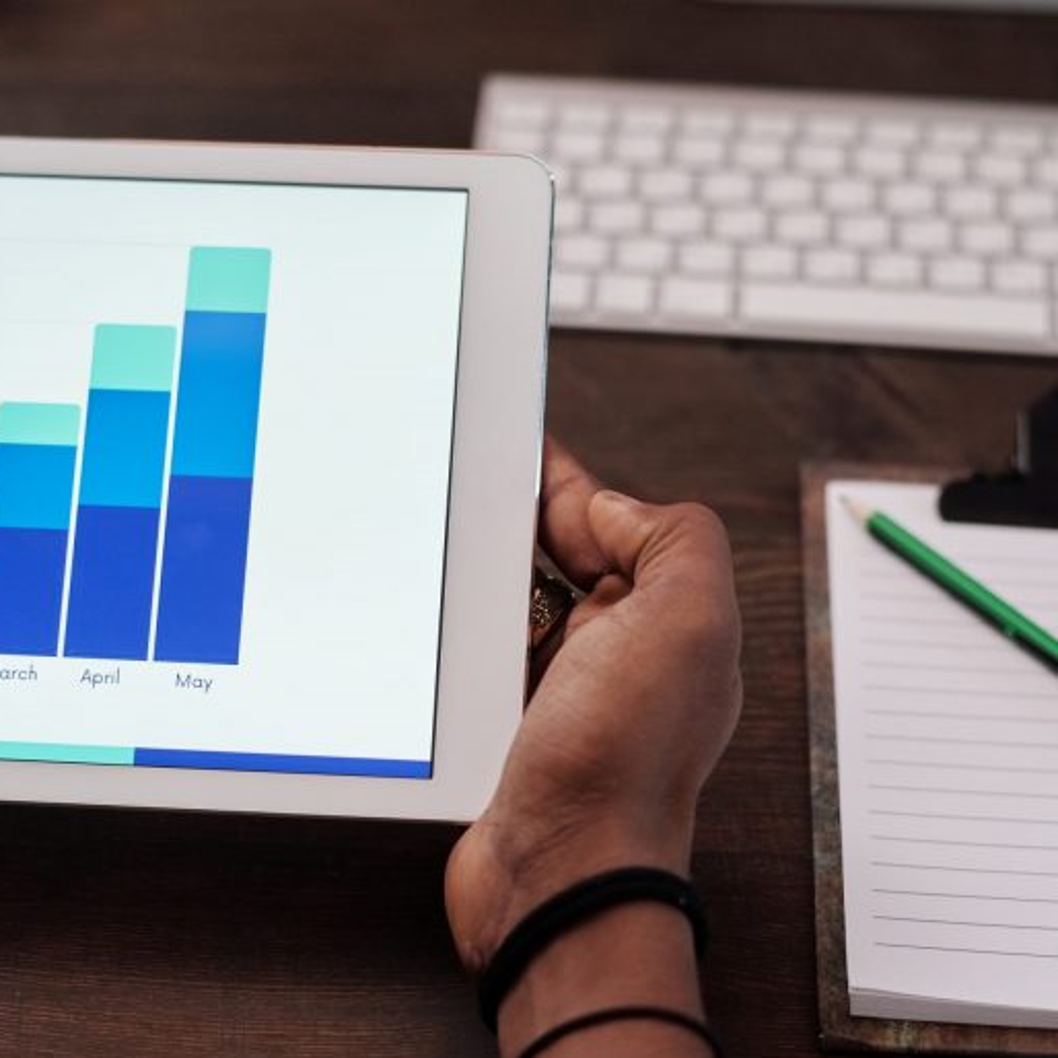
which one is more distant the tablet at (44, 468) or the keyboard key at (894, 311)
the keyboard key
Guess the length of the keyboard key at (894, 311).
approximately 9.2 cm
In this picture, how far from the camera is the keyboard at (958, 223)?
approximately 61.7 cm
